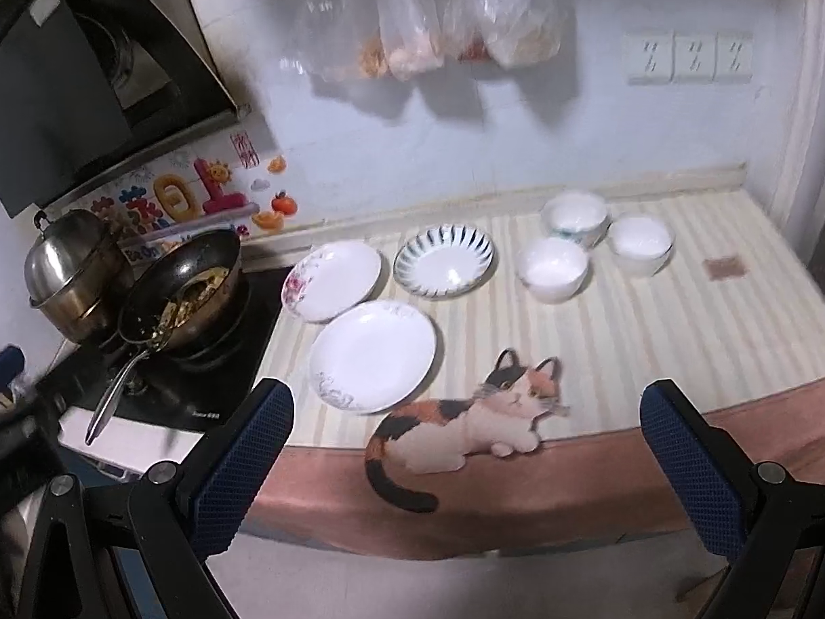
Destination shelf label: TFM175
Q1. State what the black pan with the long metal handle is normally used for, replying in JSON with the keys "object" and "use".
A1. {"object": "black pan with a long metal handle", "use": "cooking food on a stove, such as frying or stir-frying"}

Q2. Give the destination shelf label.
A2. TFM175

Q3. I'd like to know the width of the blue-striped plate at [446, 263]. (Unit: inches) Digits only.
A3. 7.6

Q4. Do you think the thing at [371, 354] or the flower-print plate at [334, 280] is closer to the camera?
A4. thing at [371, 354]

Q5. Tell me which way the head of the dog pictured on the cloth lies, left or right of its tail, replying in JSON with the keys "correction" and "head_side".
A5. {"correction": "The animal pictured on the cloth is a cat, not a dog.", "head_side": "right"}

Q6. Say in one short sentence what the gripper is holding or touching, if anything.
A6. The gripper is open and isn't holding anything.

